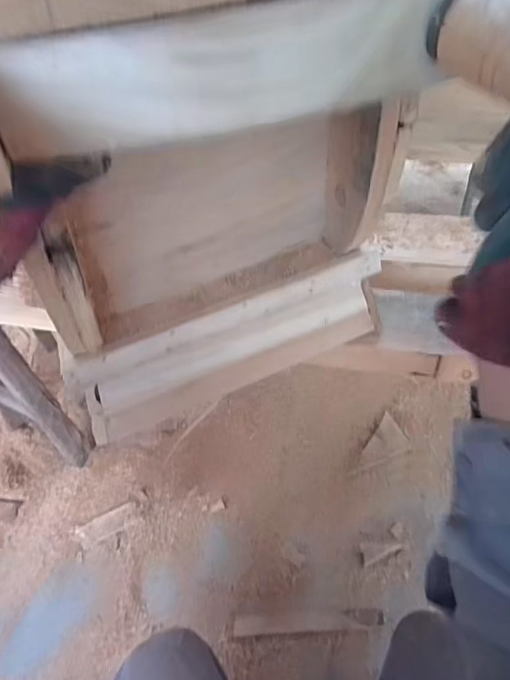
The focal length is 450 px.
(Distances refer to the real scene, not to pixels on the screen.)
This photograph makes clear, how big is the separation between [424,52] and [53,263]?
26.5 cm

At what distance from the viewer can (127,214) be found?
40.9 cm

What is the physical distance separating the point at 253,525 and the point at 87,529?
0.376m

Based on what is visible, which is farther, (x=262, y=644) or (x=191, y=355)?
(x=262, y=644)

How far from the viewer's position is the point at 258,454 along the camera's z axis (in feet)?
3.726

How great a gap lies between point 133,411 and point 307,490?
2.114ft

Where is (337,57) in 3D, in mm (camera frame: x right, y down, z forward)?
(31, -105, 164)

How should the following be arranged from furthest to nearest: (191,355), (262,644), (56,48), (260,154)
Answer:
(262,644)
(191,355)
(260,154)
(56,48)

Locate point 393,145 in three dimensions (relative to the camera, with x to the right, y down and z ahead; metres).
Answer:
(0.121, -0.170, 0.384)

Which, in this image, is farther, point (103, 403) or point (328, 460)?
point (328, 460)

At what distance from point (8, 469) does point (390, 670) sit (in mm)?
970

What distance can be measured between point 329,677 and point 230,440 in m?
0.521

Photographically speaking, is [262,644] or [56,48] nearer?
[56,48]

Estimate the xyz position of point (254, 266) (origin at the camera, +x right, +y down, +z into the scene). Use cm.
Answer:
(0.1, -9.2, 55.6)

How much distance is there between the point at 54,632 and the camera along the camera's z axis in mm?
940

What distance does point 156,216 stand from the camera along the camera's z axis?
16.80 inches

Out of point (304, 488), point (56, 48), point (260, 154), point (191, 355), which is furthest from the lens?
point (304, 488)

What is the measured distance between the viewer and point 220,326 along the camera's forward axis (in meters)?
0.517

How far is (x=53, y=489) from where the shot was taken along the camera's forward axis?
112.0 centimetres

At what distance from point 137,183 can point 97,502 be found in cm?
92.2

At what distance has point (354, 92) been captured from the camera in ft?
0.575

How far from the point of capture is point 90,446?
3.733ft

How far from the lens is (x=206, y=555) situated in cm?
99.8
